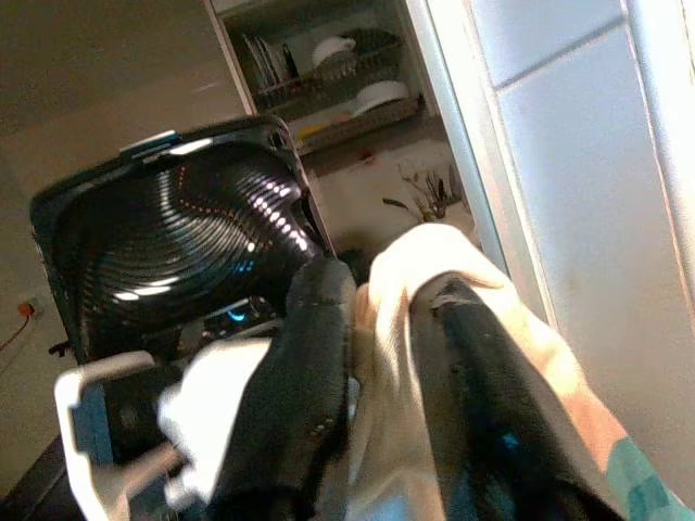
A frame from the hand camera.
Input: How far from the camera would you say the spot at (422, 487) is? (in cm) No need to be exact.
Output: Approximately 9 cm
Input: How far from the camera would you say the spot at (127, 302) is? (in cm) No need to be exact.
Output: Approximately 78 cm
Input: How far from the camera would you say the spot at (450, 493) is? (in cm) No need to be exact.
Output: Approximately 6 cm
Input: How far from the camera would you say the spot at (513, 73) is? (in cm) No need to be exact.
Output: Approximately 29 cm
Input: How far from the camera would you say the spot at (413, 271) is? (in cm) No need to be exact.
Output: Approximately 9 cm
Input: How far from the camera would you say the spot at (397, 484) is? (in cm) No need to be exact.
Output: Approximately 9 cm
